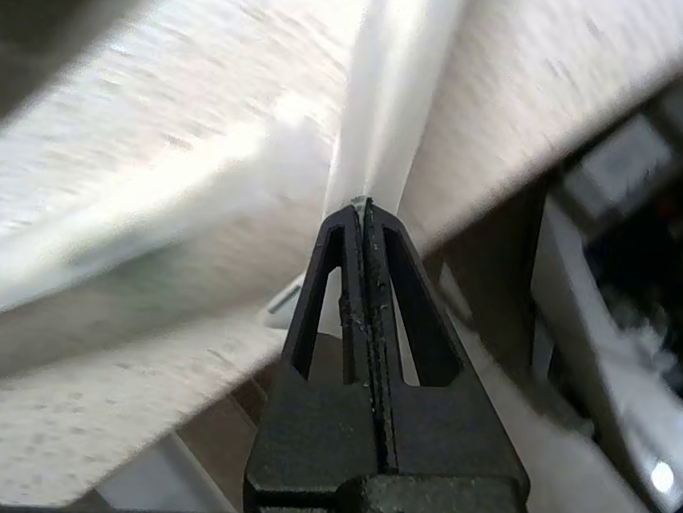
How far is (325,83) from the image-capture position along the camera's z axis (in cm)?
17.0

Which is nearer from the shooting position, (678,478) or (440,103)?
(440,103)

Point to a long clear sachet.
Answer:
(393, 91)

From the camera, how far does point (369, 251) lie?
0.365 ft

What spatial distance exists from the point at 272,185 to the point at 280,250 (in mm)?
22

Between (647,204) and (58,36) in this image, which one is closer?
(58,36)

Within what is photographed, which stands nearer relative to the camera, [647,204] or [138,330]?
[138,330]

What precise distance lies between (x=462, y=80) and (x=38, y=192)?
0.150 m

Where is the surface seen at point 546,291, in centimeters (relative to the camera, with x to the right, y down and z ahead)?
(29.6, 5.1, 77.4)

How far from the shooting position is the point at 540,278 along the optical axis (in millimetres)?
775

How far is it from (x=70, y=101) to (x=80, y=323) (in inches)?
3.08

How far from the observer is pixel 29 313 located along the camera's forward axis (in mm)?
185

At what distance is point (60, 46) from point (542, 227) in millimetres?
697

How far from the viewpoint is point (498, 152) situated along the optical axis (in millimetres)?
169

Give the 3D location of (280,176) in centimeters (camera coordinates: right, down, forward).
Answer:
(-2.0, -2.6, 17.1)

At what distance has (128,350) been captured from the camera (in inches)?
7.27

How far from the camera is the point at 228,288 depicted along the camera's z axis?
18.0 centimetres

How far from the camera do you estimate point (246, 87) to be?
172 mm
